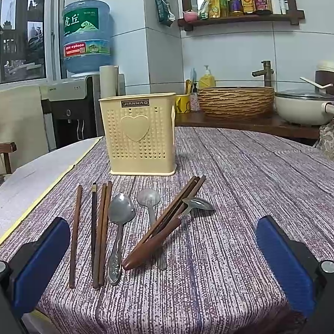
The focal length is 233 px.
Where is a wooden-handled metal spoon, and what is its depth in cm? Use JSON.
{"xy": [162, 233], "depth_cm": 25.1}
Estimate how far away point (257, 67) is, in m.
1.201
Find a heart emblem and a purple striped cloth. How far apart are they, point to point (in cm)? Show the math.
Heart emblem: pixel (135, 125), depth: about 42.6 cm
Purple striped cloth: pixel (256, 180), depth: about 39.5 cm
Offset in the image plane: about 24.2 cm
Depth offset = 42.6 - 39.5 = 3.1 cm
Straight-line distance = sqrt(offset in the image plane^2 + depth offset^2) = sqrt(24.2^2 + 3.1^2) = 24.4 cm
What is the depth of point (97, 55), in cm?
104.8
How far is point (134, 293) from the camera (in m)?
0.180
